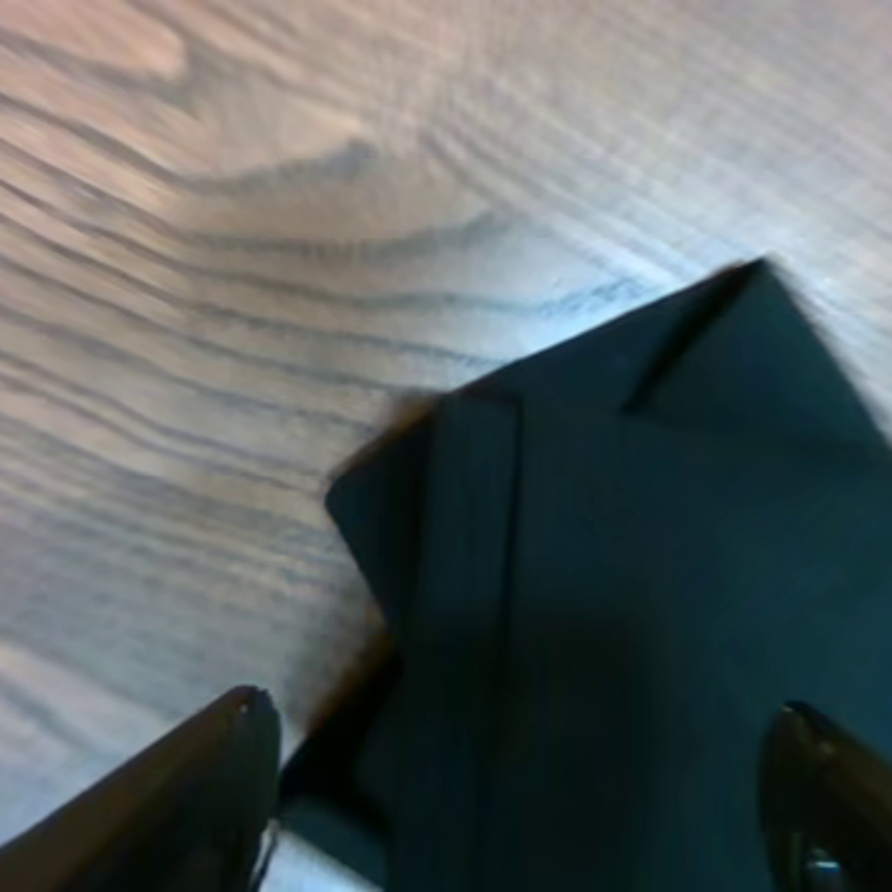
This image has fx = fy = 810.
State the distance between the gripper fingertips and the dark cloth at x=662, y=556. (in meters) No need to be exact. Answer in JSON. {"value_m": 0.08}
